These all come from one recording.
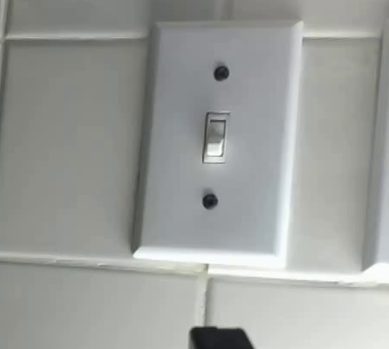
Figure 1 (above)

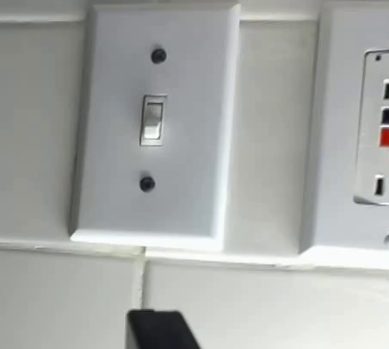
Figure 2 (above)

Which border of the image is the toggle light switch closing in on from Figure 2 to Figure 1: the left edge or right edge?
Right edge.
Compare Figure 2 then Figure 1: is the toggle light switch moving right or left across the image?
Right.
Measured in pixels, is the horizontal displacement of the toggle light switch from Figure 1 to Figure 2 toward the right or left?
Left.
